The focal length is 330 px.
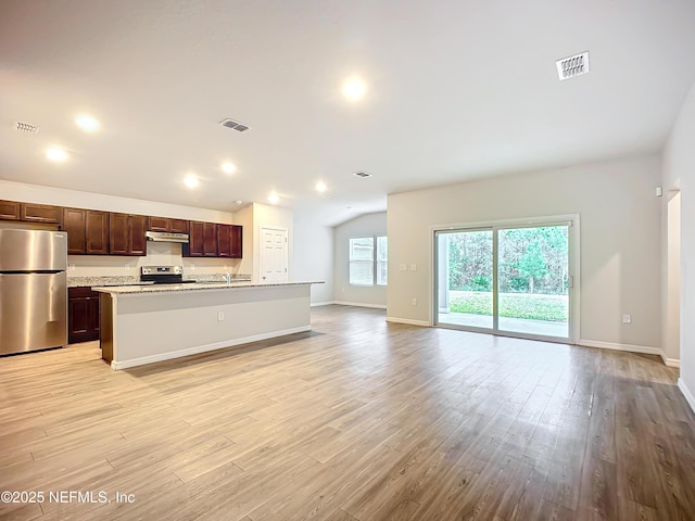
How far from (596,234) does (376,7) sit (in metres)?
4.71

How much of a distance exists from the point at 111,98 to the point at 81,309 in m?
3.80

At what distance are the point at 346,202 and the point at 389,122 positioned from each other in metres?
4.39

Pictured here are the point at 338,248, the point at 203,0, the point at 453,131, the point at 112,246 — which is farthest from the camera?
the point at 338,248

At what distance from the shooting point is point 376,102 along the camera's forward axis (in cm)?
337

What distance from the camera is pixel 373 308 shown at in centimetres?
952

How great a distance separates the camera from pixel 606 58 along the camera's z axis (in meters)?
2.59

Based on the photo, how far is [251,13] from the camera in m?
2.19

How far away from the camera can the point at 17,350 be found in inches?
185

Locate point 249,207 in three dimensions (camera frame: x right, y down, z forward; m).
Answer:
(-2.29, -1.23, 7.78)

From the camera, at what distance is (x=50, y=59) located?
2.65 m

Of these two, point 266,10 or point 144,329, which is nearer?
point 266,10

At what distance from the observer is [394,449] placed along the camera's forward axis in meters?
2.22

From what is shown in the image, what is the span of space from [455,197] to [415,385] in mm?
4107

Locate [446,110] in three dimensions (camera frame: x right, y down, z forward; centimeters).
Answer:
(104, -157, 349)

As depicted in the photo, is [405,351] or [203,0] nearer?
[203,0]

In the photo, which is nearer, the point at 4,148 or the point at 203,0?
the point at 203,0

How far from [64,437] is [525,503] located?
3012mm

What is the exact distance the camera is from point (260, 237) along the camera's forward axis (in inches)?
307

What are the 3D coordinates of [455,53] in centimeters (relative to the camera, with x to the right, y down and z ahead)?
(84, -160, 258)

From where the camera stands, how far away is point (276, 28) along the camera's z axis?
7.64ft

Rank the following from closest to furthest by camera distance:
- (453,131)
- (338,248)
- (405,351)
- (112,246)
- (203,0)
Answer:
1. (203,0)
2. (453,131)
3. (405,351)
4. (112,246)
5. (338,248)

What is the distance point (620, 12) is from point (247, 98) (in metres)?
2.97
